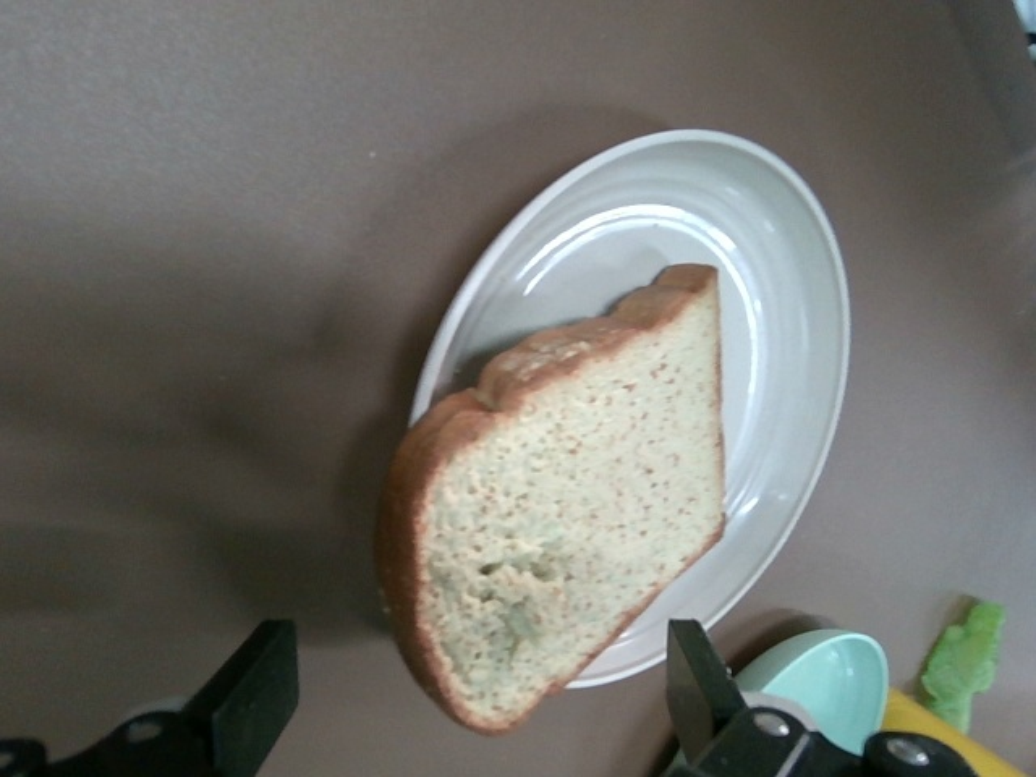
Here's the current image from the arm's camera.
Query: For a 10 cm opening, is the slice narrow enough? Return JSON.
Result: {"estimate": false}
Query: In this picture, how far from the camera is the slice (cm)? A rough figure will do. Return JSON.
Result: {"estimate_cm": 18}
